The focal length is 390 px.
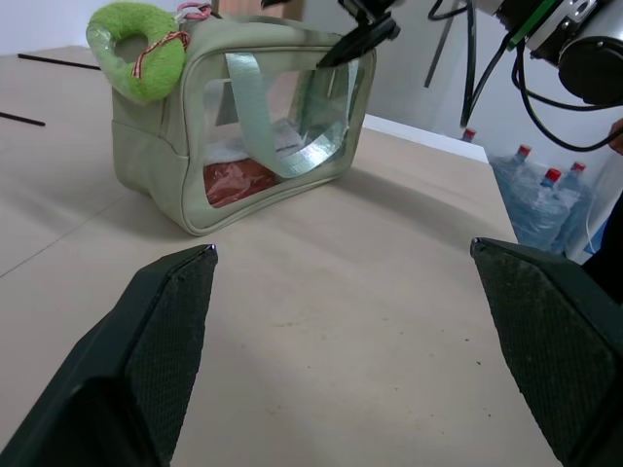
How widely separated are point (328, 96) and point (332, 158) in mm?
64

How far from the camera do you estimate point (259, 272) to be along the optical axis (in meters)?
0.30

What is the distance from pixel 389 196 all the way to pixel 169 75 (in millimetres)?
284

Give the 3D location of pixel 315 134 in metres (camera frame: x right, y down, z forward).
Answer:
(0.003, -0.105, 0.401)

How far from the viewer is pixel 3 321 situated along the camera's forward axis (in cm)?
21.9

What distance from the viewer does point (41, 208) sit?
0.31 m

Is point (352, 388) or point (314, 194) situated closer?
point (352, 388)

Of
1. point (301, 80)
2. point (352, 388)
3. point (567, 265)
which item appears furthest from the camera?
point (301, 80)

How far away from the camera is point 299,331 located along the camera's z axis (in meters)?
0.26

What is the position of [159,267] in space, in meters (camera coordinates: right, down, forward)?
(-0.032, 0.007, 0.080)

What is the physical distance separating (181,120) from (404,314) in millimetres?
213

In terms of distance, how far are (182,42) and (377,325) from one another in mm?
232

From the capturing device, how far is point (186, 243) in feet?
1.00

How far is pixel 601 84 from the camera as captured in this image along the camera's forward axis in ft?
1.02

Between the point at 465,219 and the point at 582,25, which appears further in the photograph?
the point at 465,219

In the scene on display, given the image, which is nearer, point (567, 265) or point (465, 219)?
point (567, 265)

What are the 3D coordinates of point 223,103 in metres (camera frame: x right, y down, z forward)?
(-0.069, -0.101, 0.292)

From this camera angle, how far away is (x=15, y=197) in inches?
12.25

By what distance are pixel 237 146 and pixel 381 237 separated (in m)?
0.16

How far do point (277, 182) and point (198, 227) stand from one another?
9.0cm

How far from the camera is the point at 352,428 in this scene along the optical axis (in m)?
0.21

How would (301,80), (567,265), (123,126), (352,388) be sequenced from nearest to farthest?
1. (567,265)
2. (352,388)
3. (123,126)
4. (301,80)

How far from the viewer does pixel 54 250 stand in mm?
273
